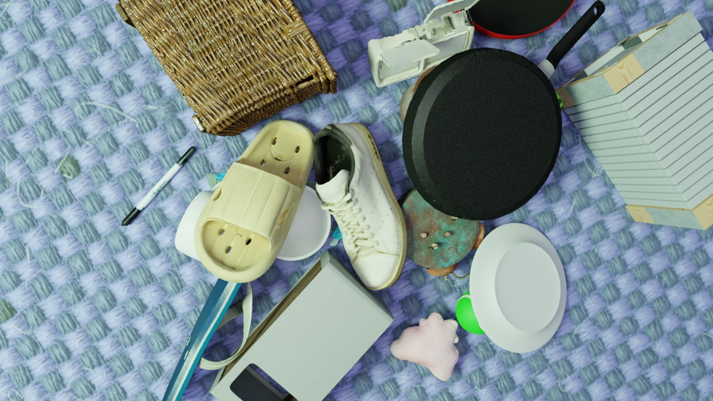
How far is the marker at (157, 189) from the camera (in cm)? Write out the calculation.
Opposite edges: (195, 147), (122, 225)
Real size across the view: about 15.3 cm
Size in pixels = sqrt((195 - 122)^2 + (225 - 147)^2) = 107 px
Focal length: about 510 px
Distance from the camera = focal length * real size / size in pixels = 510 * 15.3 / 107 = 72.9 cm
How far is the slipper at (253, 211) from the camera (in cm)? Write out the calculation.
Opposite edges: (296, 122), (218, 278)
Real size across the view: about 22.4 cm
Size in pixels = sqrt((296 - 218)^2 + (278 - 122)^2) = 174 px
Distance from the camera = focal length * real size / size in pixels = 510 * 22.4 / 174 = 65.7 cm
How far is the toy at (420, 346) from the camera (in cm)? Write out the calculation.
Opposite edges: (392, 342), (452, 372)
Real size across the view: about 10.0 cm
Size in pixels = sqrt((452 - 392)^2 + (372 - 342)^2) = 67 px
Distance from the camera = focal length * real size / size in pixels = 510 * 10.0 / 67 = 76.1 cm
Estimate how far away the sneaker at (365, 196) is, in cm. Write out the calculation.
Opposite edges: (328, 124), (389, 286)
Real size across the view: about 23.3 cm
Size in pixels = sqrt((389 - 328)^2 + (286 - 124)^2) = 173 px
Distance from the camera = focal length * real size / size in pixels = 510 * 23.3 / 173 = 68.7 cm
